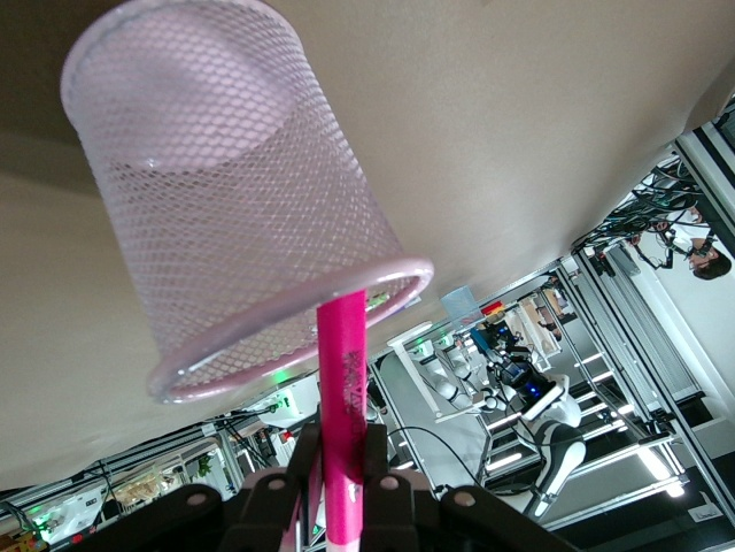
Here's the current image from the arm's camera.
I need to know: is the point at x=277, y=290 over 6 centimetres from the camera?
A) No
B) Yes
B
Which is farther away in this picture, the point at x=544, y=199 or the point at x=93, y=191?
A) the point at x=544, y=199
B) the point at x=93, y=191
A
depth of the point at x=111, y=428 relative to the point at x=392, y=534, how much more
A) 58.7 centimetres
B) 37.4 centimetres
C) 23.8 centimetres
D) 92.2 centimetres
A
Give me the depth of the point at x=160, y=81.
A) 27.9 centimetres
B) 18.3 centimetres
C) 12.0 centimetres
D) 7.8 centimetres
C
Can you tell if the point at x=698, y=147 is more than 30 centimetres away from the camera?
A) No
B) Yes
B
